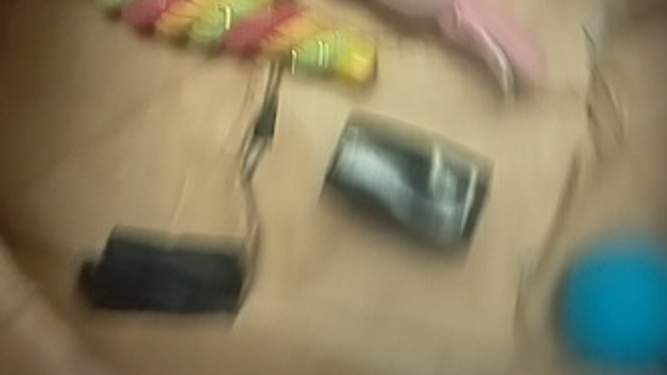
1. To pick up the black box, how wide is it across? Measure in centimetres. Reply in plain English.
Somewhere near 2.4 cm.
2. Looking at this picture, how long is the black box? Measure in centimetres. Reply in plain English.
5.4 cm or so.
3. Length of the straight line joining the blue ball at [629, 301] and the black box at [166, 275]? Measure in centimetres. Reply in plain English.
Around 14.7 cm.
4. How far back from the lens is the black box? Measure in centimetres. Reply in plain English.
Looks like 21.9 cm.
